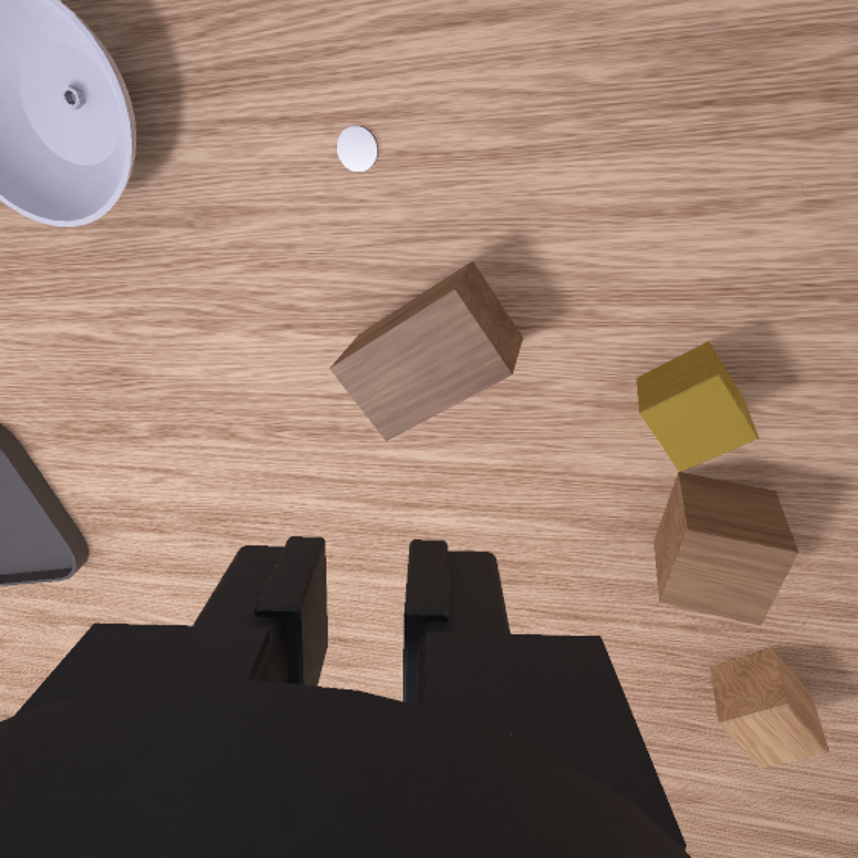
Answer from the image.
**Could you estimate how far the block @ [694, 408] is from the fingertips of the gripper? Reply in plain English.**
Approximately 23.8 cm.

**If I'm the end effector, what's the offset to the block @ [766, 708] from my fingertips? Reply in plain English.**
I'd say 21.1 cm to the right, 21.3 cm down and 22.0 cm forward.

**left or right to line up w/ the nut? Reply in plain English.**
Easy: left.

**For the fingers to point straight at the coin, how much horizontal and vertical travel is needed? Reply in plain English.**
Roughly 2.7 cm to the left and 9.9 cm up.

